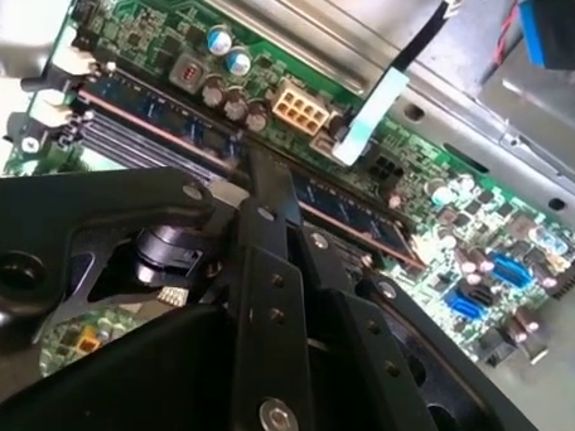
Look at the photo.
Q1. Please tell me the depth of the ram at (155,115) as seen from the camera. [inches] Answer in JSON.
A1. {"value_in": 6.6}

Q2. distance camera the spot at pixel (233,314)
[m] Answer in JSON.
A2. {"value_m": 0.082}

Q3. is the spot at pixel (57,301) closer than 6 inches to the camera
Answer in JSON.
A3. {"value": true}

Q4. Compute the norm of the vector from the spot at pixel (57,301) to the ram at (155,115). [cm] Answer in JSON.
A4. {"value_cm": 11.2}

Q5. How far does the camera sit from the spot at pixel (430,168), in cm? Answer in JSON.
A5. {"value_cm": 20.7}

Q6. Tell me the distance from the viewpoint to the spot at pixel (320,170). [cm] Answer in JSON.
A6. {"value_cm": 20.5}

